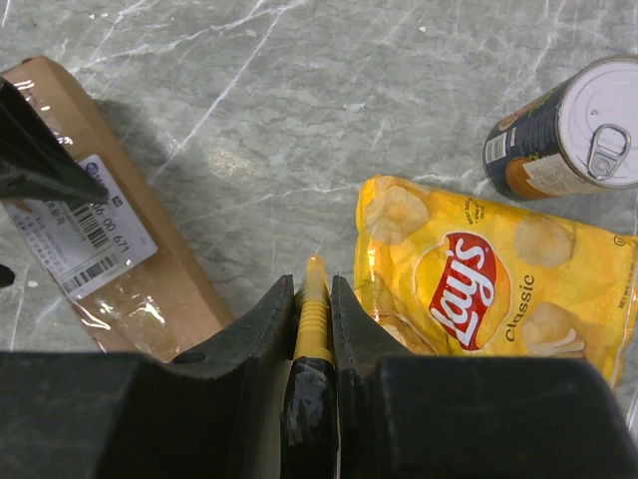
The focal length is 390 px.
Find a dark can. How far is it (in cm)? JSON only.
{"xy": [563, 145], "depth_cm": 21.6}
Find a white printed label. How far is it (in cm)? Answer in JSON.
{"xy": [494, 147], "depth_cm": 29.7}
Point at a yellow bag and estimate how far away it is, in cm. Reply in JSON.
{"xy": [462, 274], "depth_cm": 28.5}
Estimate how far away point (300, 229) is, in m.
0.324
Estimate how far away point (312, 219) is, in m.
0.324
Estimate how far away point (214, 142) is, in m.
0.323
